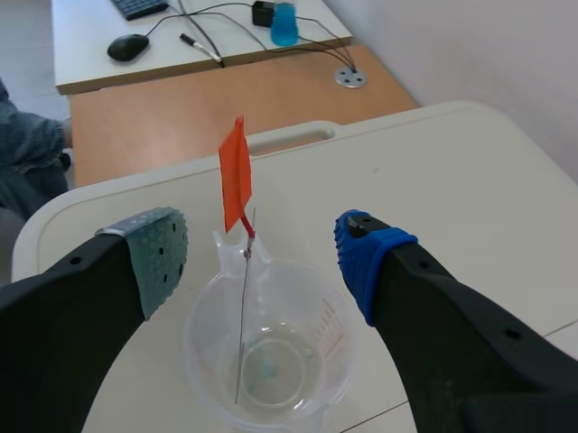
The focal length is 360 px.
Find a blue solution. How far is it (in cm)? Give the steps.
Position in the image: (284, 27)
Edges: (272, 24), (296, 24)
Apparent size = 296 - 272 = 24 px
True size ≈ 5.7 cm
Distance from the camera = focal length * true size / apparent size = 360 * 5.7 / 24 = 85.5 cm
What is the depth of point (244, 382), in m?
0.255
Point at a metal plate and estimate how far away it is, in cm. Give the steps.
Position in the image: (354, 80)
Edges: (334, 73), (366, 81)
Apparent size = sqrt((366 - 334)^2 + (81 - 73)^2) = 33 px
True size ≈ 7.4 cm
Distance from the camera = focal length * true size / apparent size = 360 * 7.4 / 33 = 80.7 cm
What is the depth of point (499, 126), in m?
0.420
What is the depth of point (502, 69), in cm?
56.2
